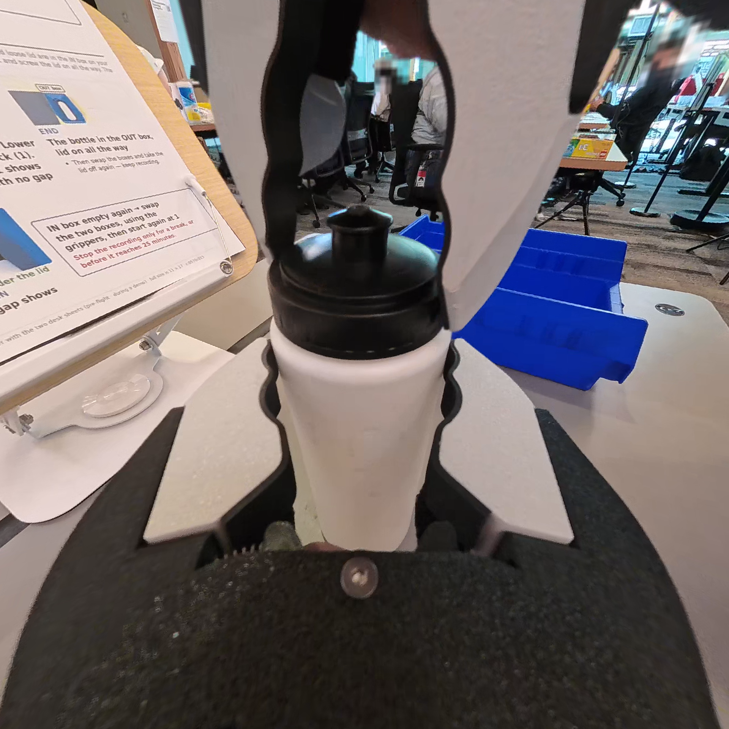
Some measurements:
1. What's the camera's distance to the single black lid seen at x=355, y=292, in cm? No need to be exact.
9
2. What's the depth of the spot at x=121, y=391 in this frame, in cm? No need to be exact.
33
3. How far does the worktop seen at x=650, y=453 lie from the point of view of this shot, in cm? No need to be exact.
28
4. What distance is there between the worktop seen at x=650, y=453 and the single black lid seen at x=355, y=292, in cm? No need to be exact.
34
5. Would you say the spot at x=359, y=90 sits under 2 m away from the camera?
no
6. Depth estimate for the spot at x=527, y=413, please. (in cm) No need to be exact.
9
